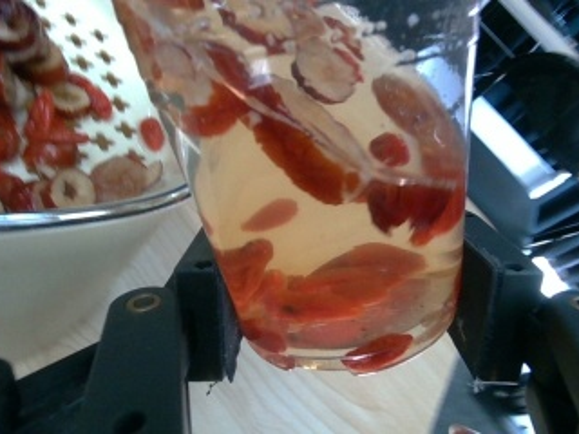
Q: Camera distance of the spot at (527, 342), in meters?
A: Approx. 0.073 meters
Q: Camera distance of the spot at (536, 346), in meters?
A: Approx. 0.070 meters
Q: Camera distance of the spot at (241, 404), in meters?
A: Approx. 0.212 meters
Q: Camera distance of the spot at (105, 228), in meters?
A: Approx. 0.095 meters
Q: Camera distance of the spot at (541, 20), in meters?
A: Approx. 1.371 meters
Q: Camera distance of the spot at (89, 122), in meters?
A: Approx. 0.134 meters
